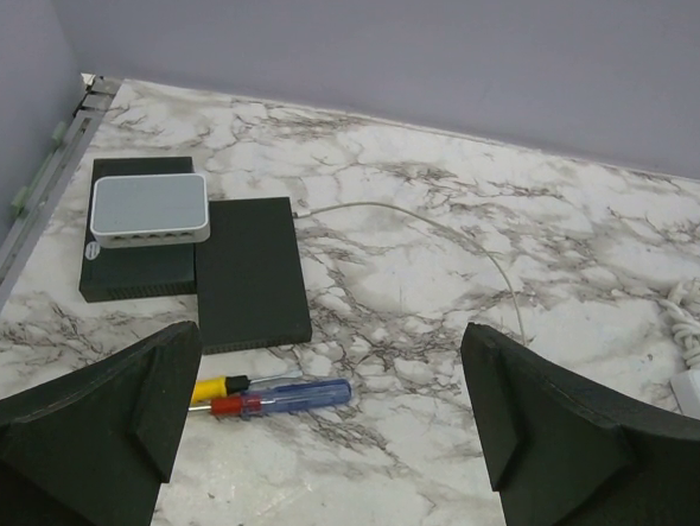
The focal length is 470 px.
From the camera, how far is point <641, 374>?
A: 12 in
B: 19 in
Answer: B
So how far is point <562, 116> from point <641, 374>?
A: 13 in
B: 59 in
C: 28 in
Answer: A
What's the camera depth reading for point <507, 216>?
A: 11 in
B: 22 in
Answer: B
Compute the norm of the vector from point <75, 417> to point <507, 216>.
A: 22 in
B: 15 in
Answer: A
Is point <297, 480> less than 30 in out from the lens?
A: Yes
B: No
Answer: A
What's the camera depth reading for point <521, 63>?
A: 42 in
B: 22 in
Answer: B
